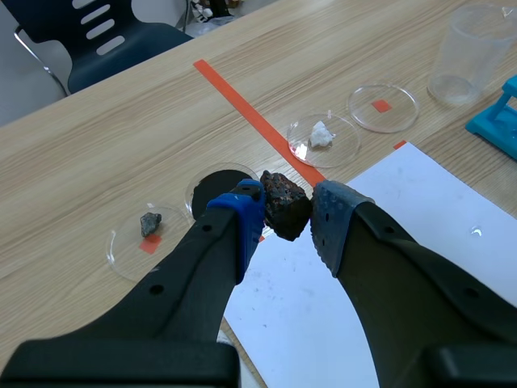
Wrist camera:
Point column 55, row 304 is 0 mm above the tabletop.
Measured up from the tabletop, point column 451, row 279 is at 227 mm.
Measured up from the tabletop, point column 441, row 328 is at 224 mm.
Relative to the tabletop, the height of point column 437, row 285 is 228 mm.
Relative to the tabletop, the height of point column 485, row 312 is 233 mm.
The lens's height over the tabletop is 306 mm.
